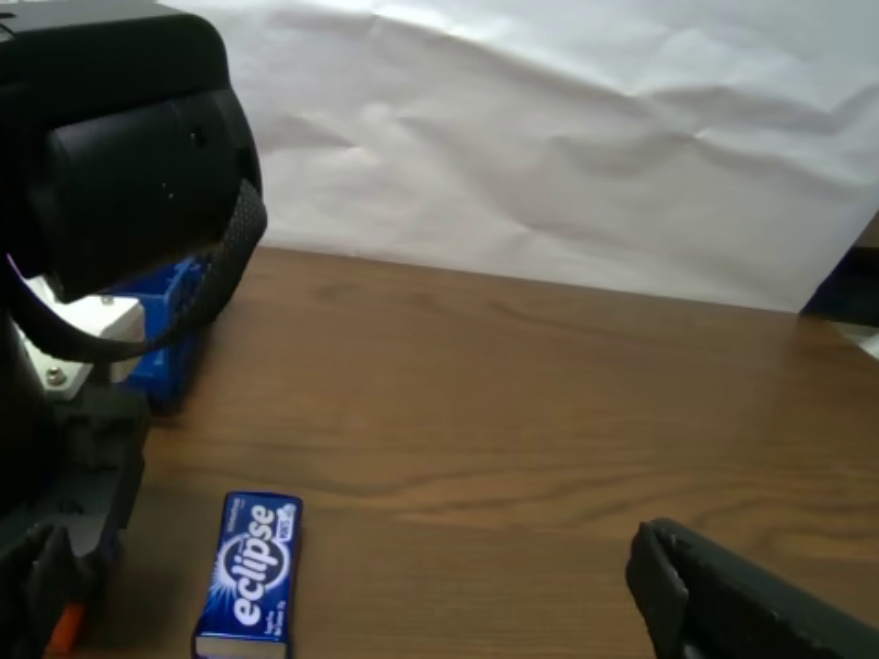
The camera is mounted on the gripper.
What is the forward (approach-axis) distance from the jaw tips to the blue mint box seen at (244, 623) in meters? Answer in a sentence.
The along-axis distance from the fingertips to the blue mint box seen at (244, 623) works out to 0.078m.
If the gripper were to line up with the blue mint box seen at (244, 623), would it shift left or right? Answer in a sentence.
The lateral correction needed for the blue mint box seen at (244, 623) is to the left.
wrist cam: the blue mint box seen at (244, 623) above or below the jaws' center line, how far
Use meters. Answer in a sentence.
The tool-frame vertical offset from the gripper line to the blue mint box seen at (244, 623) comes out to 0.136m down.
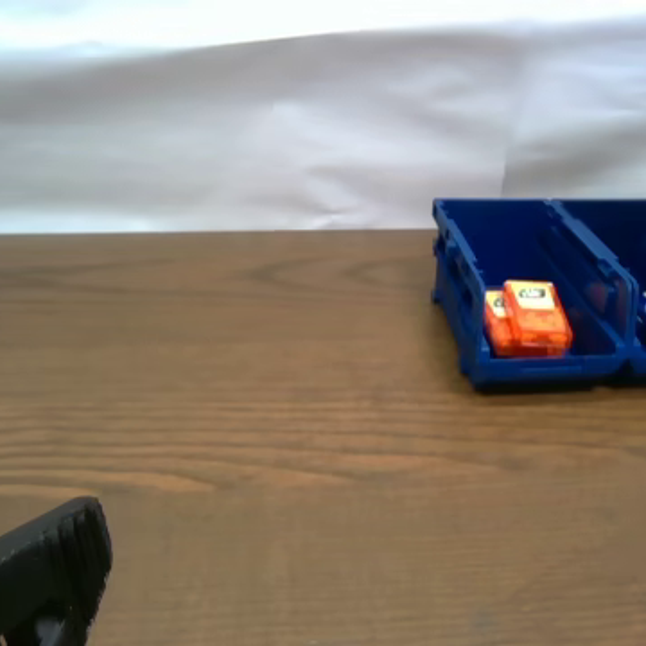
What is the forward (approach-axis) distance from the jaw tips to the orange box seen at (539, 322) in meters? Answer in a sentence.
The along-axis distance from the fingertips to the orange box seen at (539, 322) works out to 0.282m.
If the gripper were to line up with the orange box seen at (539, 322), would it shift left or right? Answer in a sentence.
The lateral correction needed for the orange box seen at (539, 322) is to the right.
